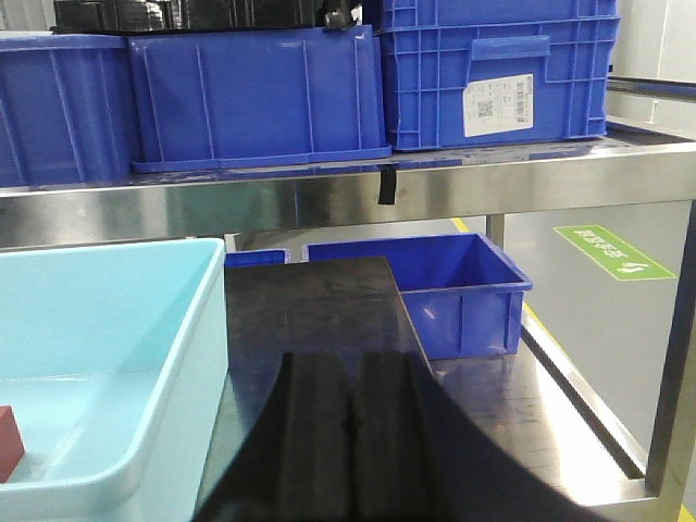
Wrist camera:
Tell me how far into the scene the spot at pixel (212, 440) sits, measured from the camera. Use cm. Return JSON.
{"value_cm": 34.3}
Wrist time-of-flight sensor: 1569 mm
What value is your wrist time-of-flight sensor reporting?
My wrist time-of-flight sensor reports 1569 mm.
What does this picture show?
It shows a metal workstation with a pale turquoise tub in front and several blue plastic bins behind it.
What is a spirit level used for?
A spirit level is used to check whether a surface is perfectly horizontal or vertical.
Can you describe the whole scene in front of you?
A metal workstation has a pale turquoise tub on the left, with part of a reddish-brown object inside it, and a dark flat surface beside it. Blue plastic bins stand on a raised metal shelf behind, and another blue bin sits lower down. My dark gripper shows at the bottom of the view, and a green floor marking is visible on the right.
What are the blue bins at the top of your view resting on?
A metal shelf or rail
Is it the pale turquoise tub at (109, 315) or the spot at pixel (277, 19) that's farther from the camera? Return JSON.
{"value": "spot at pixel (277, 19)"}
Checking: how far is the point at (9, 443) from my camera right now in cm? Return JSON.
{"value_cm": 32.5}
